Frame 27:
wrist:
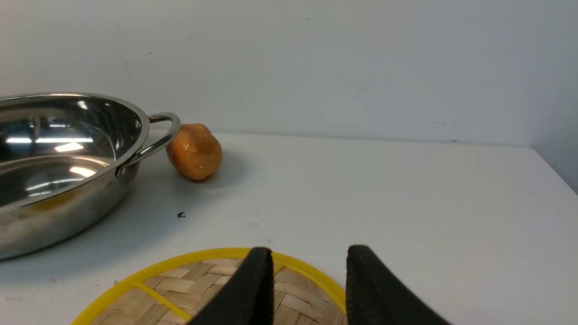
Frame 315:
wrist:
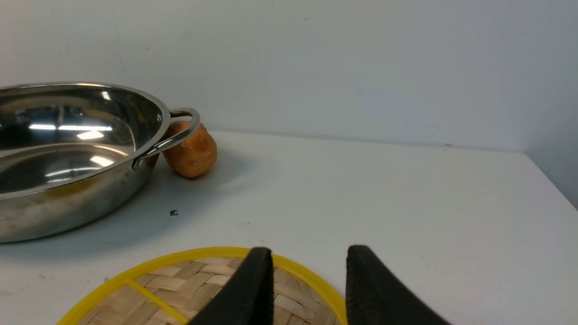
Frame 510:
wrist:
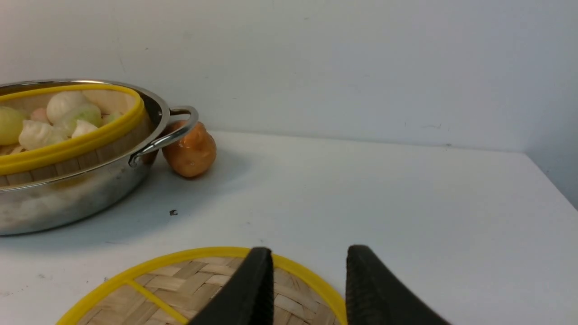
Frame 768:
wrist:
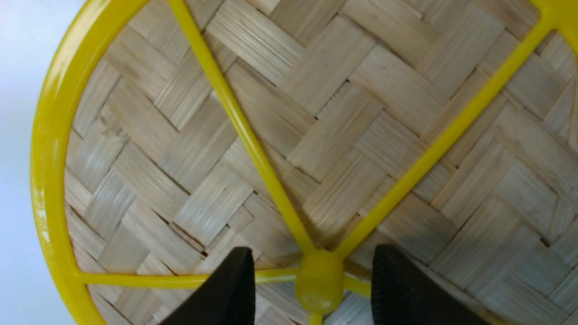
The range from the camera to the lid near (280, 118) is 12.5 centimeters.
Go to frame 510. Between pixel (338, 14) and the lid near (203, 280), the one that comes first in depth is the lid near (203, 280).
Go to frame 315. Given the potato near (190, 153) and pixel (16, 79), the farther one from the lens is pixel (16, 79).
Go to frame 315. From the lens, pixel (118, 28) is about 53.8 centimeters away.
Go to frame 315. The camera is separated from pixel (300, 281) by 33.1 centimeters.
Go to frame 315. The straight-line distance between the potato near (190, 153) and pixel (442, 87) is 33.0 centimeters.
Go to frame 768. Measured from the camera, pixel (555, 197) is 12.9 centimeters away.
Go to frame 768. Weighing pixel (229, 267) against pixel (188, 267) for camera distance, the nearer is pixel (229, 267).
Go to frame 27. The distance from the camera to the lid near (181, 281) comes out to 32.4 centimeters.
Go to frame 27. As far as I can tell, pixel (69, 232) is 38.0 centimeters from the camera.
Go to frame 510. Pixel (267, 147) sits 55.3 centimeters from the camera.
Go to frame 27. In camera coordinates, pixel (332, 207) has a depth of 43.9 centimeters.
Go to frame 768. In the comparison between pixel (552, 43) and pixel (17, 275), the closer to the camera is pixel (552, 43).
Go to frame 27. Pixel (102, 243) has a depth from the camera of 38.6 centimeters.
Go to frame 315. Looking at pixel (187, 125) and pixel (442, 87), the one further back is pixel (442, 87).
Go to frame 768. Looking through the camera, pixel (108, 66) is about 13.5 centimeters away.
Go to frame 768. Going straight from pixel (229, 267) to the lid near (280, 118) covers 4.8 centimeters.
